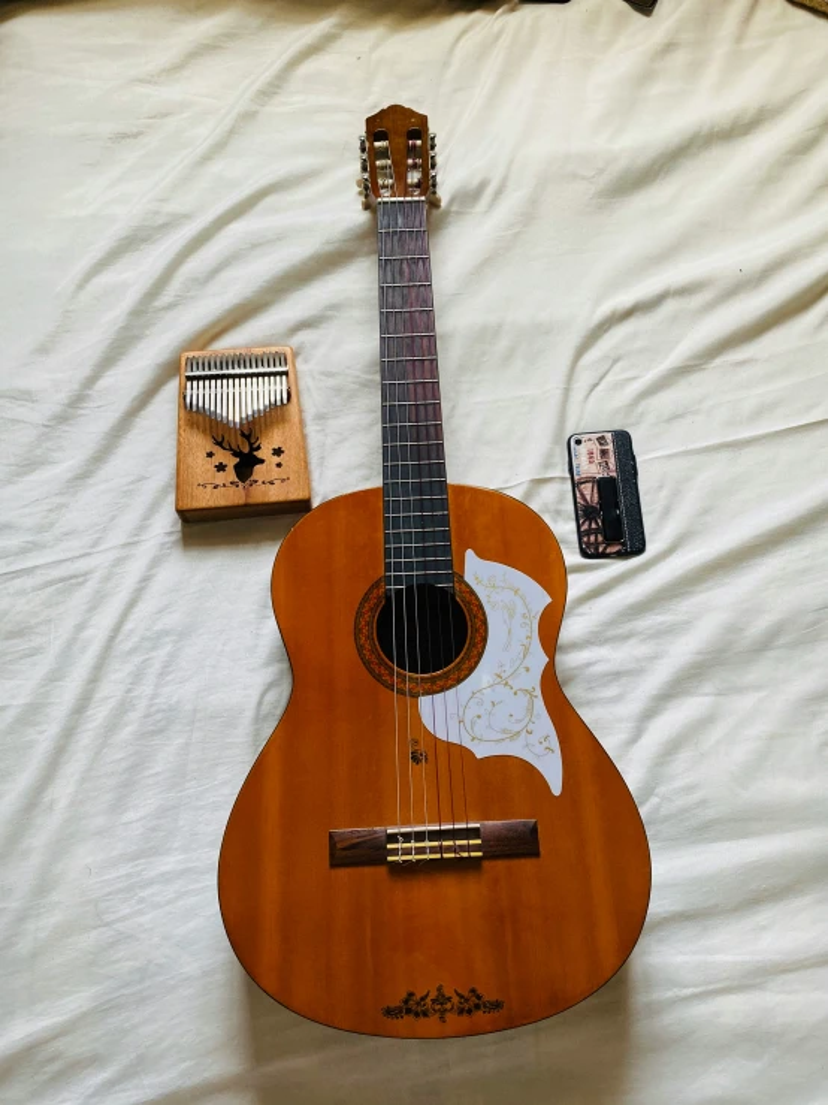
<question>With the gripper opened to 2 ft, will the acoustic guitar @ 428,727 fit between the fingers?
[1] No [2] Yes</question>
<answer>2</answer>
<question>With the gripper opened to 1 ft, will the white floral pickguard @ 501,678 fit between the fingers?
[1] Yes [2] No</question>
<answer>1</answer>
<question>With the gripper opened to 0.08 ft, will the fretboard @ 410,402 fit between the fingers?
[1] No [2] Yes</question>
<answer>1</answer>
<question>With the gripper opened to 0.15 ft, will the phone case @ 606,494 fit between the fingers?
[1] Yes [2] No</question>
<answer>2</answer>
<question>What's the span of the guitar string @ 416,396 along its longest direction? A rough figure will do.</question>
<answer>3 ft</answer>
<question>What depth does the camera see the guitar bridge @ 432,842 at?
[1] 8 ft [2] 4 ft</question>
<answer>2</answer>
